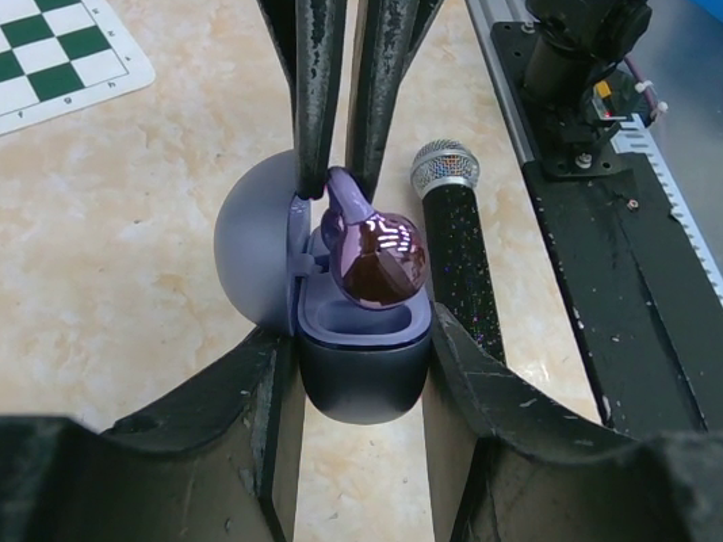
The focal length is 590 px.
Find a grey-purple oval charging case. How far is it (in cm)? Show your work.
Pixel: (362, 347)
Endpoints: (226, 199), (418, 398)
Apparent size = √((418 − 226)² + (398 − 199)²) = 277 px
True size ≈ 5.5 cm
Distance from the camera = focal length × true size ÷ apparent size = 590 × 5.5 ÷ 277 = 11.7 cm
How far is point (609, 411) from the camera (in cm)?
38.0
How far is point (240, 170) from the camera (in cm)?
45.8
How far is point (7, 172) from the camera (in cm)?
43.3
